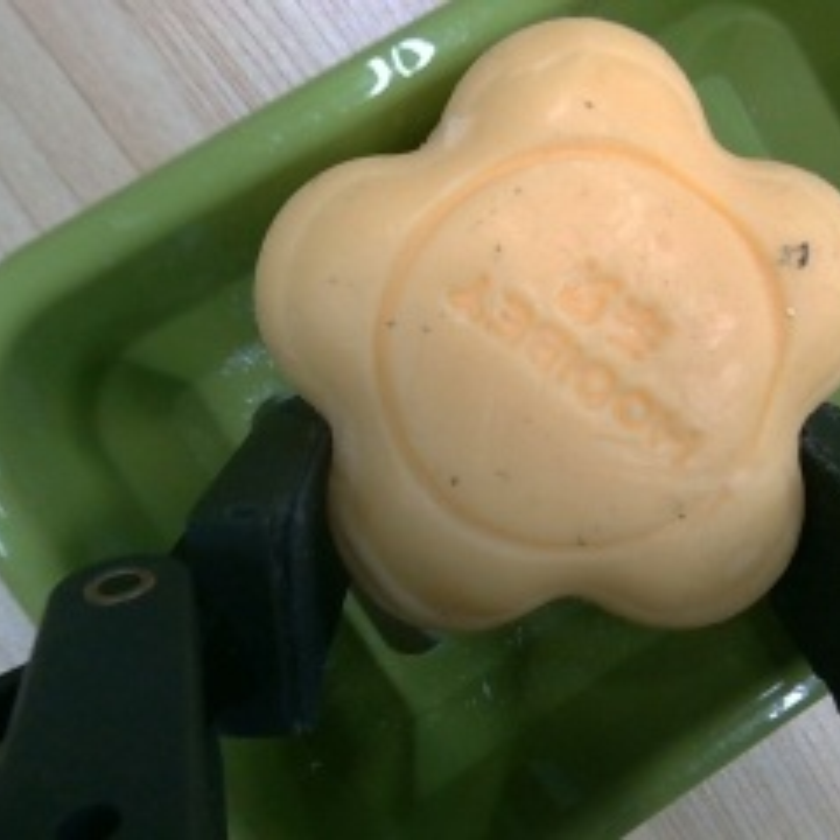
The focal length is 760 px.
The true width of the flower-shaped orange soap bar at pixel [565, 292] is 2.3 in.
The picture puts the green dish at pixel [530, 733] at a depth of 4.0 in.
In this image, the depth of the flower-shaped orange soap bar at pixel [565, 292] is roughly 2.5 in.
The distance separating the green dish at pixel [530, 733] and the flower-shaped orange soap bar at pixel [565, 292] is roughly 2.6 in.
